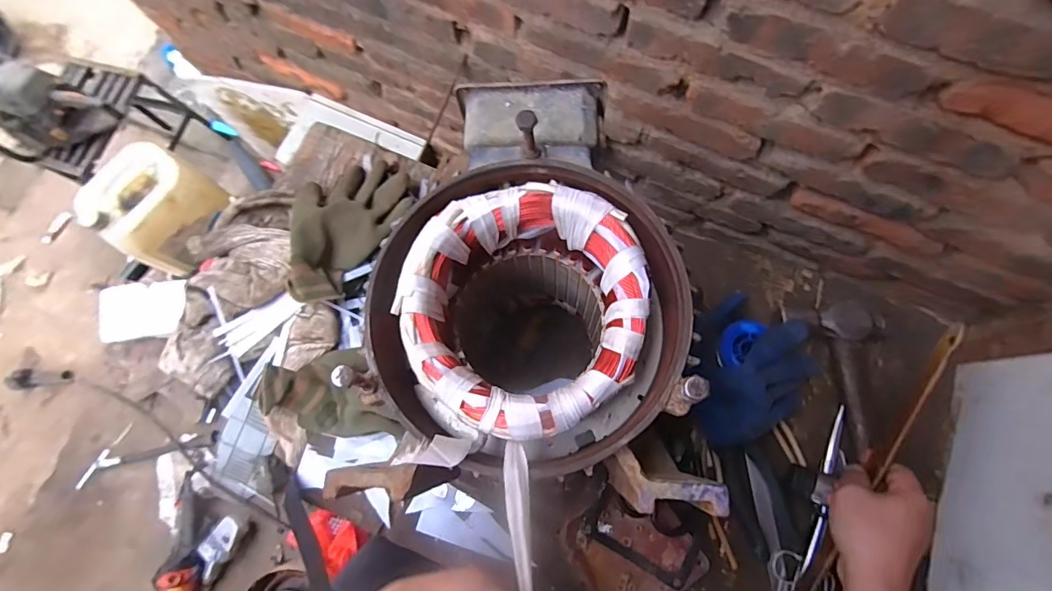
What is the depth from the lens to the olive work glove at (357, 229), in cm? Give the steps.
Edge pixels: (402, 170), (298, 301)
Real size parallel to the image plane ≈ 21.3 cm
Size in the image = √((402 - 298)² + (301 - 170)²) = 167 px
Focal length ≈ 470 px
Distance = focal length · real size / size in the image = 470 · 21.3 / 167 = 59.9 cm
